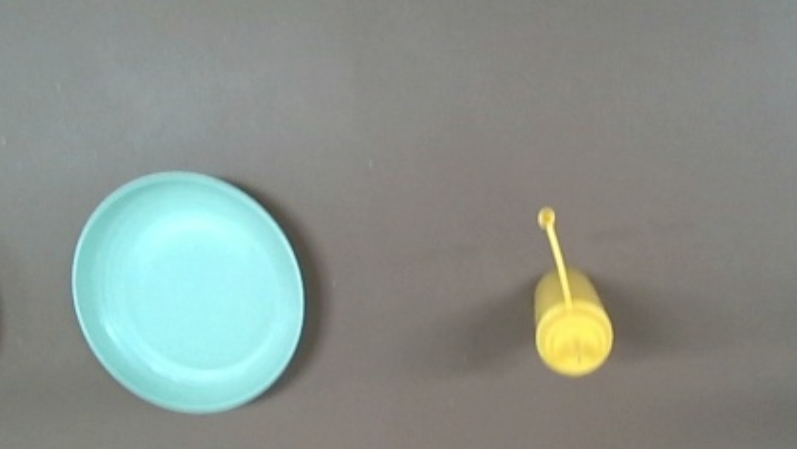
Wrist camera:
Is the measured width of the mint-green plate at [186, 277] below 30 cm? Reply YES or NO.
YES
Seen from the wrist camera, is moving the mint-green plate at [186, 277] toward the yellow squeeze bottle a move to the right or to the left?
right
